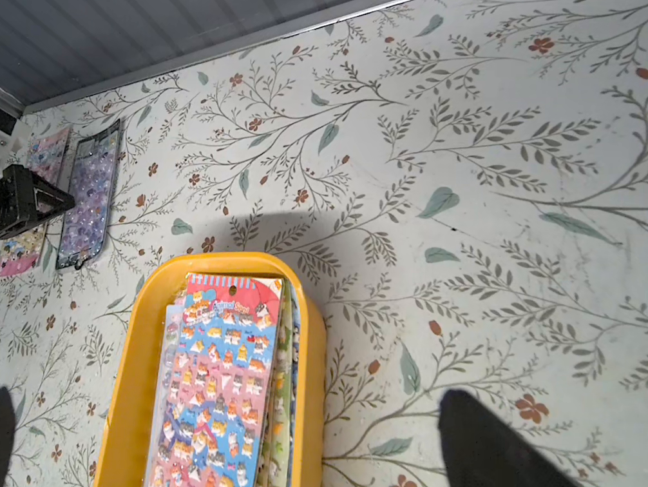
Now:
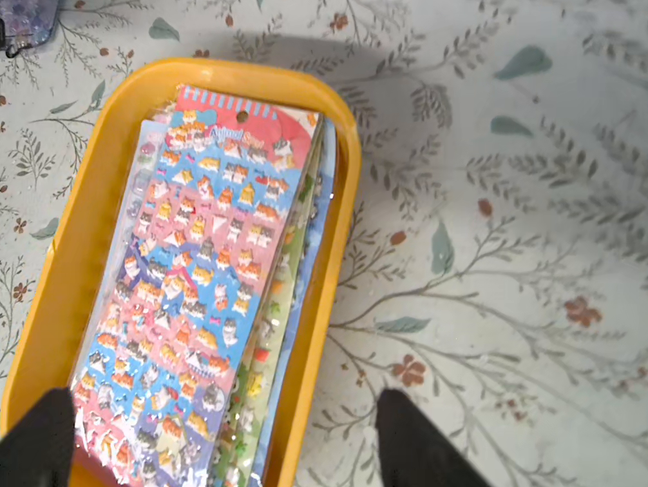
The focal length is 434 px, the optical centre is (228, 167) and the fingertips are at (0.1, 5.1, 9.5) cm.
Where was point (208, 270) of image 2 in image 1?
[222, 422]
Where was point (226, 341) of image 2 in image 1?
[240, 483]
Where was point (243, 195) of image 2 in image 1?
[239, 353]
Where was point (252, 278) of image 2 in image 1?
[252, 423]
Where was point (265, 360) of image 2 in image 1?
out of view
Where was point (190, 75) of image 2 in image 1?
[193, 266]
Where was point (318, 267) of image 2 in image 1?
[300, 404]
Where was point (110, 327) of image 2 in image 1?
out of view
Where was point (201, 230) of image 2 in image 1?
[214, 389]
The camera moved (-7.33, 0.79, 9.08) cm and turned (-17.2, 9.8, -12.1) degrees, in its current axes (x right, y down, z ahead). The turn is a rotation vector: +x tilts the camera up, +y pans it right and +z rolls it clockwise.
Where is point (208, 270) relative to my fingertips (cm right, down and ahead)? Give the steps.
Match in image 1: (222, 422)
Lens distortion: small
Corrected for the turn = (222, 422) rotated by (17.2, -9.8, 12.1) degrees = (116, 260)
Parallax in x = 116 − 208 = -92 px
Pixels from centre = 116 − 228 = -112 px
Depth = (focal length × move right − pixels from centre × move ahead) ÷ parallax = (434 × (-7.33) − (-112) × 9.08) ÷ (-92) = (-3181.22 − (-1016.96)) ÷ (-92) = -2164.26 ÷ (-92) = 23.5 cm
Right of the camera ≈ -1.1 cm
Down from the camera ≈ 5.2 cm
From the fingertips = (right, down, depth) − fingertips = (-1.1, 5.2, 23.5) − (0.1, 5.1, 9.5) = (-1.2, 0.1, 14.0) cm
If I closed now, would that point be between the fingertips? no
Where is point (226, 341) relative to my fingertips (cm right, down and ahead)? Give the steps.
Match in image 1: (240, 483)
Lens distortion: small
Corrected for the turn = (240, 483) rotated by (17.2, -9.8, 12.1) degrees = (123, 309)
Parallax in x = 123 − 226 = -103 px
Pixels from centre = 123 − 228 = -105 px
Depth = (focal length × move right − pixels from centre × move ahead) ÷ parallax = (434 × (-7.33) − (-105) × 9.08) ÷ (-103) = (-3181.22 − (-953.4)) ÷ (-103) = -2227.82 ÷ (-103) = 21.6 cm
Right of the camera ≈ -0.1 cm
Down from the camera ≈ 8.1 cm
From the fingertips = (right, down, depth) − fingertips = (-0.1, 8.1, 21.6) − (0.1, 5.1, 9.5) = (-0.2, 3.0, 12.1) cm
If I closed now, would that point be between the fingertips? no
